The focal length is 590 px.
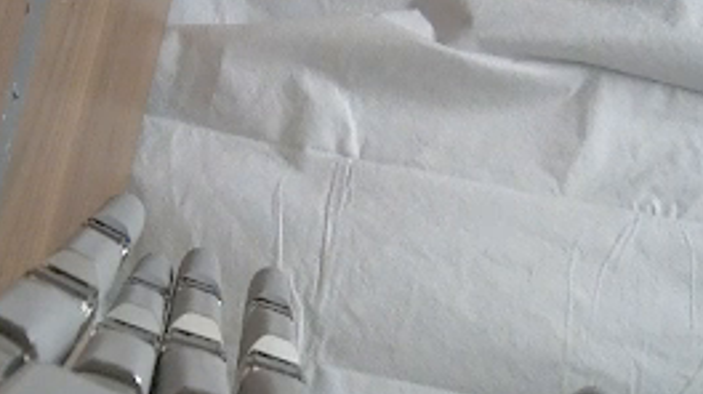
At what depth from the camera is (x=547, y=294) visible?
56.4 centimetres

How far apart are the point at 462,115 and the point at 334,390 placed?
27.1 centimetres

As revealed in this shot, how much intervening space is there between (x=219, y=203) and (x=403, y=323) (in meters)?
0.193

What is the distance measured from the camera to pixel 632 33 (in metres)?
0.597

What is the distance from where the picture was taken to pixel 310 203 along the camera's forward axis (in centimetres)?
54.0

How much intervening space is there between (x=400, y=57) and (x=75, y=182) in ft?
1.072

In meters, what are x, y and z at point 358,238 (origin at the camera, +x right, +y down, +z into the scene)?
(0.004, 0.037, 0.538)

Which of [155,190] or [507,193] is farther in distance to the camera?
[507,193]

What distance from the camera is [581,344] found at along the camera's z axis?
0.562m

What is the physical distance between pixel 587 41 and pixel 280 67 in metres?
0.287

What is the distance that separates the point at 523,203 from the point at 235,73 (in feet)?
0.969

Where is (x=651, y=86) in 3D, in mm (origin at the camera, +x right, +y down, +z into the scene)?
(290, -96, 630)

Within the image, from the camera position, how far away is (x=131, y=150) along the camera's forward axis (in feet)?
1.643

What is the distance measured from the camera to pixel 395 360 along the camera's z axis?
0.525m

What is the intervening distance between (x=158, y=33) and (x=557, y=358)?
0.448 meters

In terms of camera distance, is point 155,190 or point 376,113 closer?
point 155,190

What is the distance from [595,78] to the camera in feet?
2.022

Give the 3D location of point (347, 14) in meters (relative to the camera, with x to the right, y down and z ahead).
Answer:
(-0.007, -0.156, 0.580)

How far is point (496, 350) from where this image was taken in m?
0.545

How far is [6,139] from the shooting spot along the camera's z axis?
245mm
